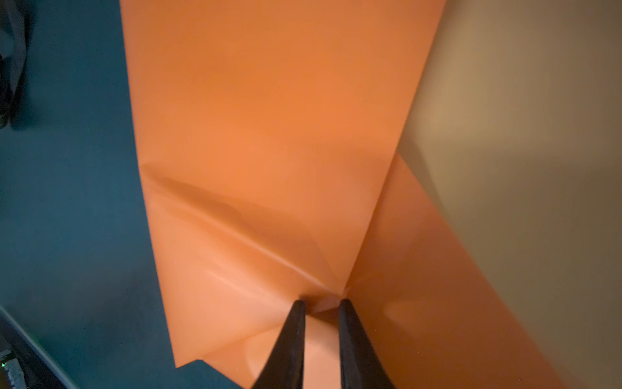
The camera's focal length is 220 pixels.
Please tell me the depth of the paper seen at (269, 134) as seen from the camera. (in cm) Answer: 8.8 cm
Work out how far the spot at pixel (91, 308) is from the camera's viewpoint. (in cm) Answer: 20.0 cm
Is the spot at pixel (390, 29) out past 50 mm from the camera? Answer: Yes
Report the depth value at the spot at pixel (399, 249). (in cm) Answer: 9.2 cm
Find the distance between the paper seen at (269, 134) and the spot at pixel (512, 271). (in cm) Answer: 10.3 cm
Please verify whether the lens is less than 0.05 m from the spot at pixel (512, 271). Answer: No
